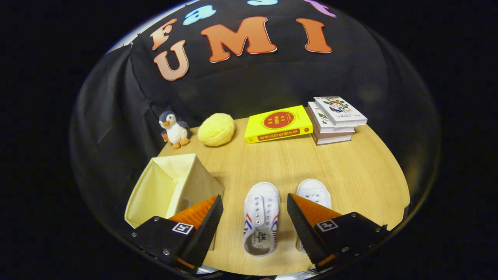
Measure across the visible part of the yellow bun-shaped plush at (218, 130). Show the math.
Actual size ≈ 15.9 cm
Edges: (198, 130), (235, 130)
Size in the image = 235 - 198 = 37 px
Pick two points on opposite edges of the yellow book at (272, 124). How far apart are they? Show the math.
Actual size ≈ 26.4 cm
Edges: (245, 129), (309, 118)
Size in the image = √((309 - 245)² + (129 - 118)²) = 65 px
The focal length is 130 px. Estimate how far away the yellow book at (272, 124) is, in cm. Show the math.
Distance from the camera = focal length · actual size / size in the image = 130 · 26.4 / 65 = 52.8 cm
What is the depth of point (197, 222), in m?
0.080
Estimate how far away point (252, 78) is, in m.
0.624
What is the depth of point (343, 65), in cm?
44.0
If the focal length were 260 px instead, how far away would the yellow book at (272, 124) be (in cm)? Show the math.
Distance from the camera = focal length · actual size / size in the image = 260 · 26.4 / 65 = 105.6 cm
